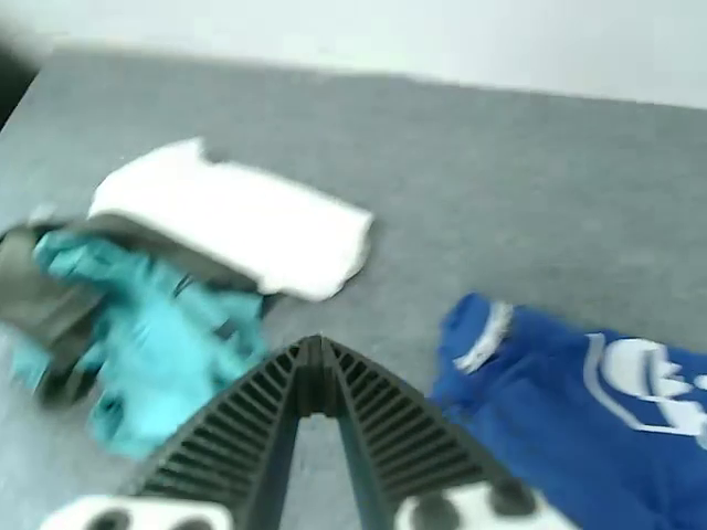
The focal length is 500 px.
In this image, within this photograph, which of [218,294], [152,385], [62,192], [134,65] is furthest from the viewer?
[134,65]

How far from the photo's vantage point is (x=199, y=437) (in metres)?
0.09

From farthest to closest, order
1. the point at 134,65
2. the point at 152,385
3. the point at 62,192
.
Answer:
1. the point at 134,65
2. the point at 62,192
3. the point at 152,385

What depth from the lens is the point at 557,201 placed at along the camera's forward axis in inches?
15.98

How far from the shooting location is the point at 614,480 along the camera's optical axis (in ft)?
0.98

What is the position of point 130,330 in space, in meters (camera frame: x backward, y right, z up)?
(-0.338, -0.149, -0.044)

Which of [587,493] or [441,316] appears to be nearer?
[587,493]

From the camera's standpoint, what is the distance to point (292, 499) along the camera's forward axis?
329 millimetres

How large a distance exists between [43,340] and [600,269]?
0.38 meters

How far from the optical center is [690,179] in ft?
1.32

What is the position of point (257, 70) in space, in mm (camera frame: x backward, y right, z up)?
(-493, -92, 193)

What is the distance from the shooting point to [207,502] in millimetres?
78

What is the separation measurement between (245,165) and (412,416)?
381 mm

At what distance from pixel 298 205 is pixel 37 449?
10.08 inches

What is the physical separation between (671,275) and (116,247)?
15.94 inches

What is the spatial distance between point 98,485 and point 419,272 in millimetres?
273

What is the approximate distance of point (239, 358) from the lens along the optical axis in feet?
1.09

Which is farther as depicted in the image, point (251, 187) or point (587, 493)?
point (251, 187)

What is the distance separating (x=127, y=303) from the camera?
35.1cm

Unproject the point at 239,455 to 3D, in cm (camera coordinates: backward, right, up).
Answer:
(-8.9, -2.0, -3.4)

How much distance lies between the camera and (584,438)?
310mm

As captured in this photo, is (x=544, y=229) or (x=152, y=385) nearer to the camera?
(x=152, y=385)

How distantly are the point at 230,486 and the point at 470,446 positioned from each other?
0.136 feet
